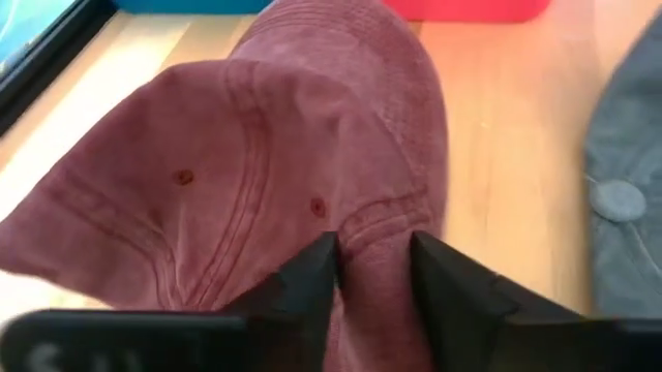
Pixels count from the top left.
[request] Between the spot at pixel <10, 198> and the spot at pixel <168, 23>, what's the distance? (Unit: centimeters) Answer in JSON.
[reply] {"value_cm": 17.5}
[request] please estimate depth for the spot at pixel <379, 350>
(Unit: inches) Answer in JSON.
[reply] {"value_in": 3.7}
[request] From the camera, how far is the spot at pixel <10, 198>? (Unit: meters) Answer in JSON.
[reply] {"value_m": 0.209}
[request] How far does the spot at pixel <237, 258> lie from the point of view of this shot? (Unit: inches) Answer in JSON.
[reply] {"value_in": 5.7}
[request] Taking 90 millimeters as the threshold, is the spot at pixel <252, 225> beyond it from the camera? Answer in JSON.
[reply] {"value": true}
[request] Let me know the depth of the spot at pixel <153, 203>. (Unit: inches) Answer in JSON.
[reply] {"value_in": 6.0}
